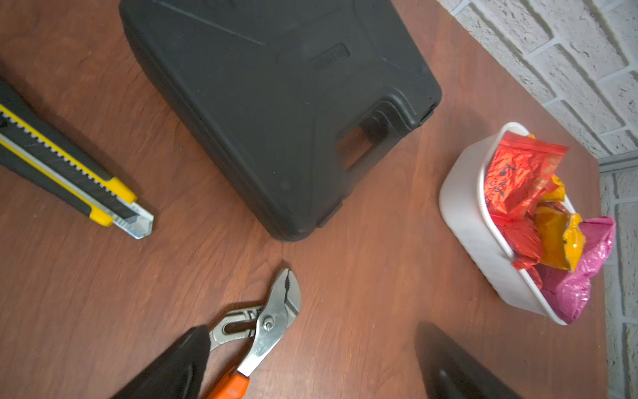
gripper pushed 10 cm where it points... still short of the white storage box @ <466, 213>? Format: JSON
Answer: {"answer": true}
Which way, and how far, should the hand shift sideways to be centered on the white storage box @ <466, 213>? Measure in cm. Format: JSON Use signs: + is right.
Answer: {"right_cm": 18.6}
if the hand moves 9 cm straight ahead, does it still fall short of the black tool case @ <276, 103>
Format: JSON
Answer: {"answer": true}
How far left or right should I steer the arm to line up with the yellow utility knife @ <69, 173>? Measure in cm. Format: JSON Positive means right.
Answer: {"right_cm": -17.2}
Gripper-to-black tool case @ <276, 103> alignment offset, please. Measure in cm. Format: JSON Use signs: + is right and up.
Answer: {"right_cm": -2.8, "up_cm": 7.7}
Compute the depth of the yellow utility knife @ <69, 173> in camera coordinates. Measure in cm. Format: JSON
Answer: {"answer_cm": 15.7}
